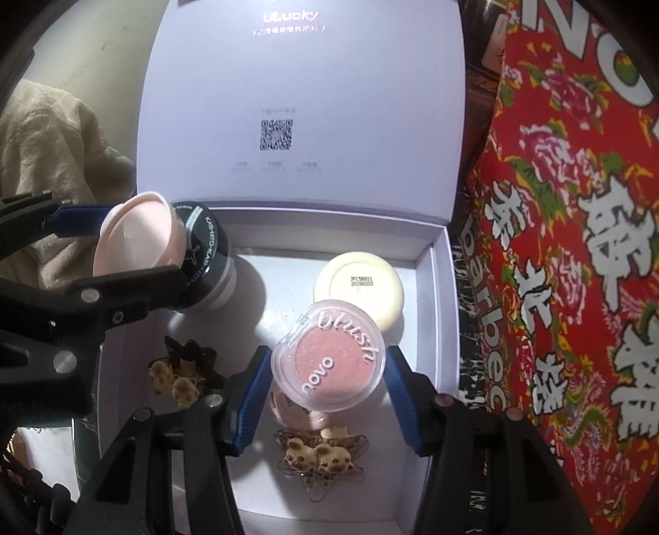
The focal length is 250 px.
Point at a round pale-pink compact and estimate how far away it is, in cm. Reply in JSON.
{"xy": [328, 364], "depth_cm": 11.4}
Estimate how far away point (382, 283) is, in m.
0.140
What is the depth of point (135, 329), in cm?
15.1
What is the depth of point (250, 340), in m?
0.175
